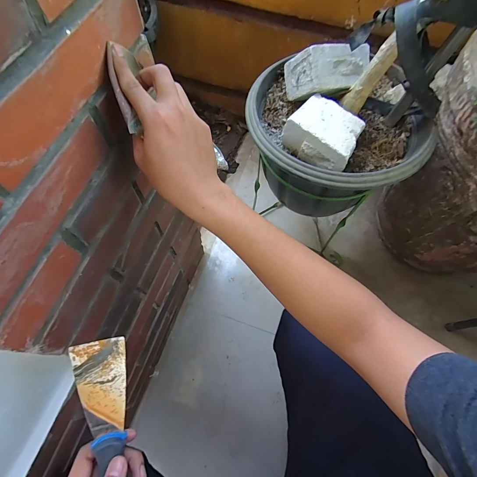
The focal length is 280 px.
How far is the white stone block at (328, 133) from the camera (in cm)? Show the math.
Opposite edges: (287, 119), (353, 152)
Physical size ~ 14.0 cm
Size in the image = sqrt((353 - 287)**2 + (152 - 119)**2) = 74 px
Distance from the camera = focal length * physical size / size in the image = 280 * 14.0 / 74 = 53.0 cm
